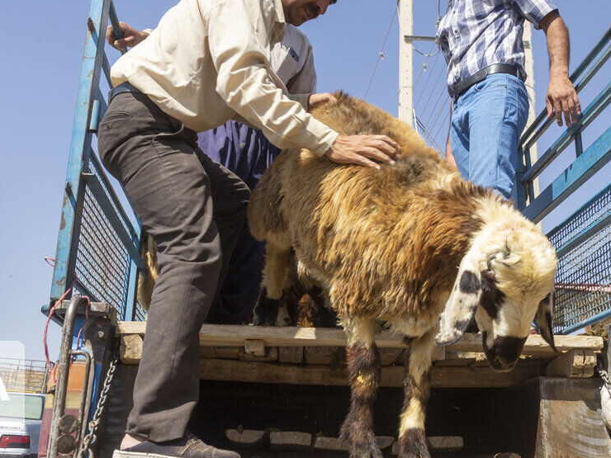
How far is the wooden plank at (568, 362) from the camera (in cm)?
351.0
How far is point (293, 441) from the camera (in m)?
3.990
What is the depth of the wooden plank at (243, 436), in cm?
402.7
